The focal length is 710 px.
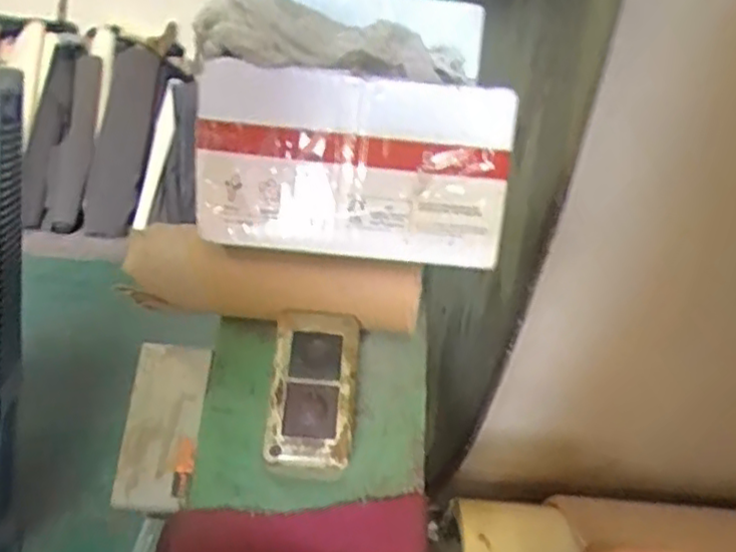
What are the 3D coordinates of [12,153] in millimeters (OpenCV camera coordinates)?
(-946, -327, 1892)

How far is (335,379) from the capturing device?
1.128ft

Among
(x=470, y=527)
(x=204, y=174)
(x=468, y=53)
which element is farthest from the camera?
(x=470, y=527)

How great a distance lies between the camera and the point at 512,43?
1.930 feet

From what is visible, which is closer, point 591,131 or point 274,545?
point 274,545

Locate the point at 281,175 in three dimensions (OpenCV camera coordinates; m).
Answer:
(-0.040, -0.047, 0.330)

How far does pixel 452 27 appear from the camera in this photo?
0.408m

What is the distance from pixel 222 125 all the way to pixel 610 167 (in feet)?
0.708

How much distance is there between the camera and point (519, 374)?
51.1cm

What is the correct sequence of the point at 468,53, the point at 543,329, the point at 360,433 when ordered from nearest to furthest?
the point at 360,433, the point at 468,53, the point at 543,329

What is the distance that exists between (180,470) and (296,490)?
0.062 m

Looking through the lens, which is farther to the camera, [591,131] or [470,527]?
[470,527]

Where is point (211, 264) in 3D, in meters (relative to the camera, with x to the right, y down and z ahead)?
(-0.078, -0.006, 0.355)

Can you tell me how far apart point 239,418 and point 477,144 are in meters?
0.188

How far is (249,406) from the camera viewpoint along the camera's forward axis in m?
0.378

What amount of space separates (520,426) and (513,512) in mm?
92

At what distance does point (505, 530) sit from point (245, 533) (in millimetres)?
316

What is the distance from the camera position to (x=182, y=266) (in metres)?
0.357

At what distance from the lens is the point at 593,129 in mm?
379

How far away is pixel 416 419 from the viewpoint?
38.0cm

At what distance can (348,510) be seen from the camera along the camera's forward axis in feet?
1.150

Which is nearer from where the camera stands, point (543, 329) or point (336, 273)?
point (336, 273)

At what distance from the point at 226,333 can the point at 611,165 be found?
0.235 m
